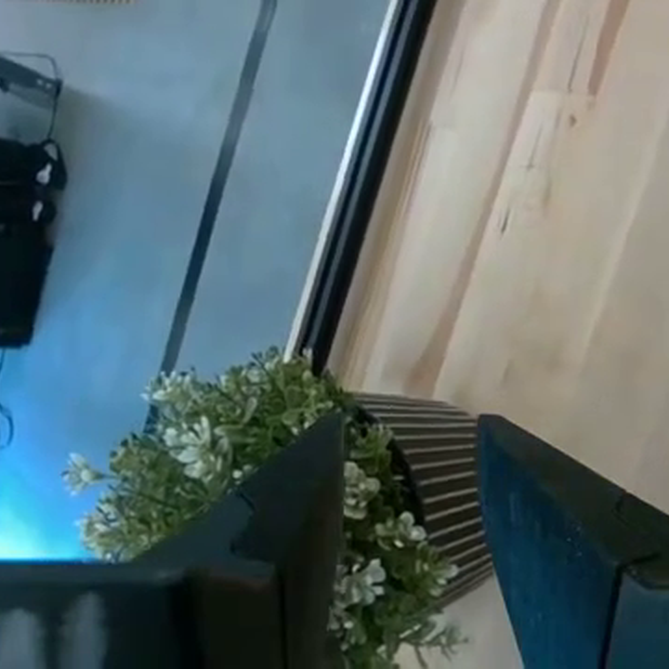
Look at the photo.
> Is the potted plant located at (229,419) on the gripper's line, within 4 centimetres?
no
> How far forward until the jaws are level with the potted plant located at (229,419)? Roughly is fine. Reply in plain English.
Looking down the gripper's axis, the fingertips are behind the potted plant located at (229,419) by 12 centimetres.
